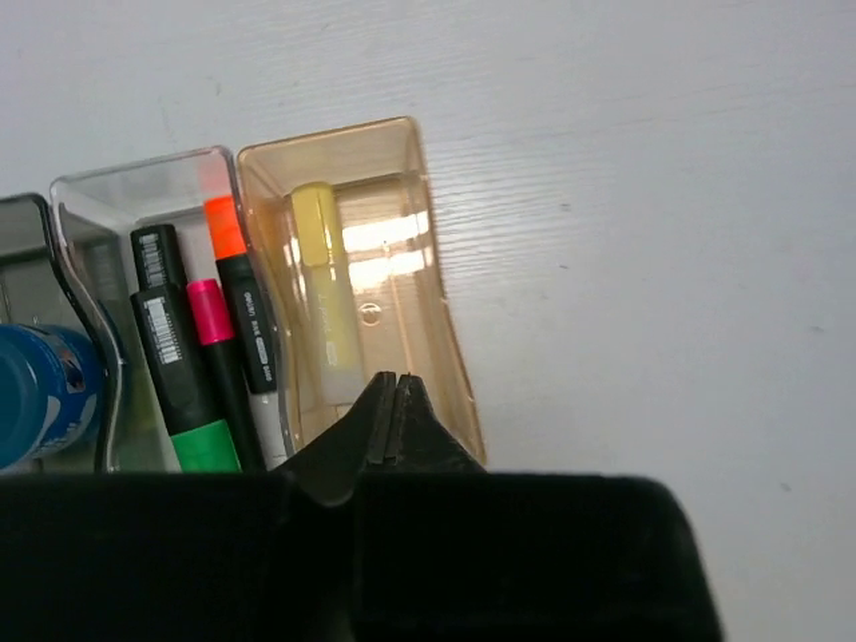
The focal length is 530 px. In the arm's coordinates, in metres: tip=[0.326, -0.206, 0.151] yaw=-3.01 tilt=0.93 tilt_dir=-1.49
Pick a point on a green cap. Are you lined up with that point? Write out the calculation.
Green cap: pixel (203, 448)
Spot straight below the gripper: (393, 367)
Gap right in the picture ≈ -0.093 m
Gap up in the picture ≈ -0.038 m
Picture right, in the arm's axes = (cos(yaw), sin(yaw)) = (cos(-3.01), sin(-3.01)) = (-0.991, -0.131)
Picture up, in the arm's axes = (-sin(yaw), cos(yaw)) = (0.131, -0.991)
Move = gap right × picture right + gap up × picture up = -0.093 × (-0.991, -0.131) + (-0.038) × (0.131, -0.991) = (0.087, 0.050) m
New position = tip + move = (0.326, -0.206) + (0.087, 0.050) = (0.413, -0.156) m
Distance to move = √(0.087² + 0.050²) = 0.100 m
Lined up (within 0.02 m)? 0.100 ≥ 0.02, so no
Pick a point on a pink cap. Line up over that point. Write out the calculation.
Pink cap: pixel (203, 293)
Spot straight below the gripper: (393, 367)
Gap right in the picture ≈ -0.096 m
Gap up in the picture ≈ 0.039 m
Picture right, in the arm's axes = (cos(yaw), sin(yaw)) = (cos(-3.01), sin(-3.01)) = (-0.991, -0.131)
Picture up, in the arm's axes = (-sin(yaw), cos(yaw)) = (0.131, -0.991)
Move = gap right × picture right + gap up × picture up = -0.096 × (-0.991, -0.131) + 0.039 × (0.131, -0.991) = (0.100, -0.026) m
New position = tip + move = (0.326, -0.206) + (0.100, -0.026) = (0.426, -0.232) m
Distance to move = √(0.100² + (-0.026)²) = 0.103 m
Lined up to begin with (within 0.02 m)? 0.103 ≥ 0.02, so no
